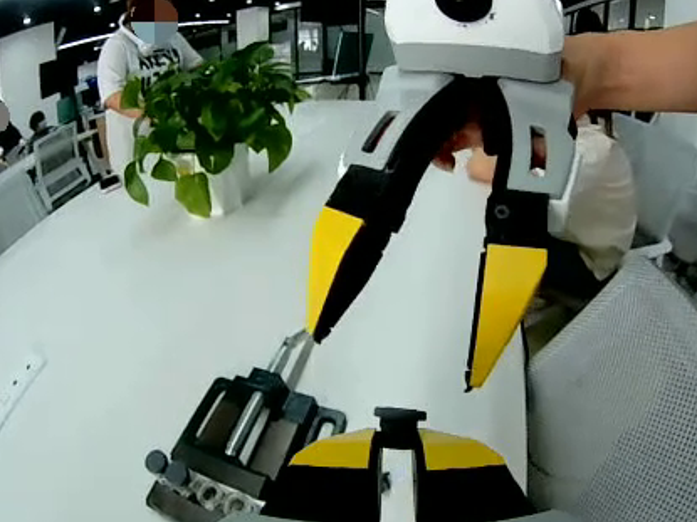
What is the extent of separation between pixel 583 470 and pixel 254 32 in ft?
20.47

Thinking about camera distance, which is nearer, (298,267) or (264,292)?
(264,292)

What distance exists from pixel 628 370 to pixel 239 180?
642 millimetres

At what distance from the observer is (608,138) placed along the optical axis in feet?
2.05

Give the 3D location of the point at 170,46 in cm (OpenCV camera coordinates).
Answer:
(-82.5, -96.6, 124.6)

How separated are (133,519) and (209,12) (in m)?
6.27

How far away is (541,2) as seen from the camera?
0.09 metres

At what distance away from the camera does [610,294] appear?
0.788ft

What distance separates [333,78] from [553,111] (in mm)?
1745

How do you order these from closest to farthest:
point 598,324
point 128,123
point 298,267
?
point 598,324 < point 298,267 < point 128,123

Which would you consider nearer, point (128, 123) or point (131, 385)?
point (131, 385)

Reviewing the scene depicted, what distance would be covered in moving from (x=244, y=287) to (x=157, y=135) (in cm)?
31.6

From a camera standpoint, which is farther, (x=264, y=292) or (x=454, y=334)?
(x=264, y=292)

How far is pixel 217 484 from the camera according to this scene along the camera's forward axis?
7.67 inches

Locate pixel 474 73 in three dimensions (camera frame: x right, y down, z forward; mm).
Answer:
(54, -86, 138)

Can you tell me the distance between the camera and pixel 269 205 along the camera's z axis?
658 millimetres

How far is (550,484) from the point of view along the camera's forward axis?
0.22 m

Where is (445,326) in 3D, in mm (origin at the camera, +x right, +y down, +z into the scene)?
(106, 72, 377)

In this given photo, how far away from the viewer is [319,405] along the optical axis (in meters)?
0.30

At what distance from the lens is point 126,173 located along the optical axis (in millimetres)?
522

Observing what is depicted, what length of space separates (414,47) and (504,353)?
308mm

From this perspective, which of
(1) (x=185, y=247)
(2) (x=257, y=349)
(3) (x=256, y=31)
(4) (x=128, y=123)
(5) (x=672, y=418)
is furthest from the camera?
(3) (x=256, y=31)

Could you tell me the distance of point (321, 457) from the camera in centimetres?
8.6
